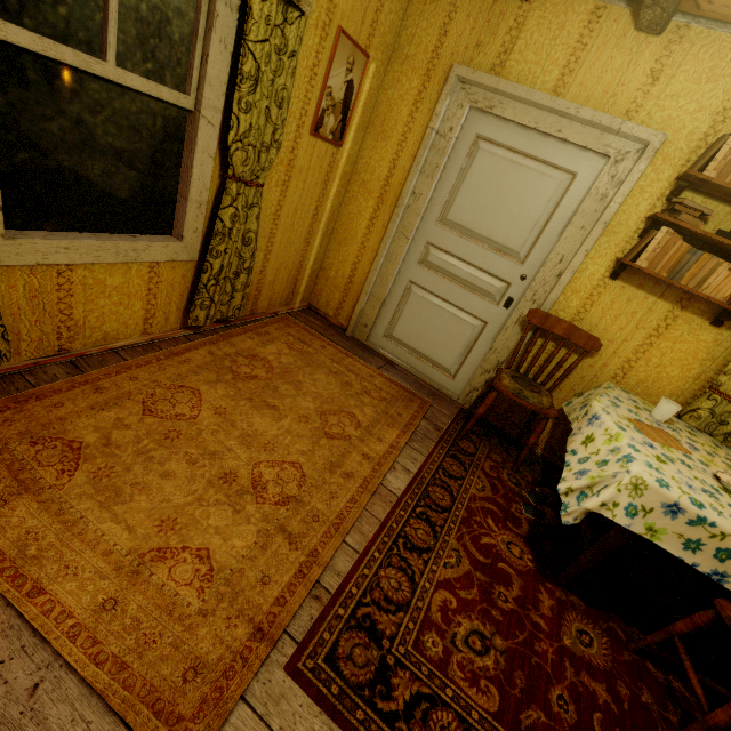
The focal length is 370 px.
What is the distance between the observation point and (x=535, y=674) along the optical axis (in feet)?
5.17

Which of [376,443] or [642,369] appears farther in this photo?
[642,369]

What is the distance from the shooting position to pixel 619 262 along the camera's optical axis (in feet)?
8.48

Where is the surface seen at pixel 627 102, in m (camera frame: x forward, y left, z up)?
(2.36, -1.69, 1.70)

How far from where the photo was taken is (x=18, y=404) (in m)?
1.71

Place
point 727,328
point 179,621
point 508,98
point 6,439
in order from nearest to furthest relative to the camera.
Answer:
point 179,621
point 6,439
point 727,328
point 508,98

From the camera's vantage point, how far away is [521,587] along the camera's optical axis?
6.34ft

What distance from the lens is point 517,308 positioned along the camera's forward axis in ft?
9.80

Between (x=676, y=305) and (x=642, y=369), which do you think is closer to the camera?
(x=676, y=305)

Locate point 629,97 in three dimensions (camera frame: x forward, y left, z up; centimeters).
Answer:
(235, -170, 172)

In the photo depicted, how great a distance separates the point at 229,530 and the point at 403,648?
86 cm

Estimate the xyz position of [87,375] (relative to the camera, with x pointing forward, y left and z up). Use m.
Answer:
(2.01, 1.53, -0.05)

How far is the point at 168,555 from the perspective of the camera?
1418 millimetres

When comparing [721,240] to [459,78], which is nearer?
[721,240]

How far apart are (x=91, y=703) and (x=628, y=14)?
4121mm

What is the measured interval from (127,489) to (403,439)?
1.67 metres

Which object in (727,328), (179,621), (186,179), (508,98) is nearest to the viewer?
(179,621)

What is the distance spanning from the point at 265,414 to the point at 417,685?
1528 mm

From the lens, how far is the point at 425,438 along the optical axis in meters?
2.77

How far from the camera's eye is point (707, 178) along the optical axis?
6.83 ft

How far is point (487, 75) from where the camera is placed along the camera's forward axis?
8.61ft

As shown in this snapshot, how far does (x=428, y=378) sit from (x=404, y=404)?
658 millimetres

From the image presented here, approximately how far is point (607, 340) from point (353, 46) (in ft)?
9.19
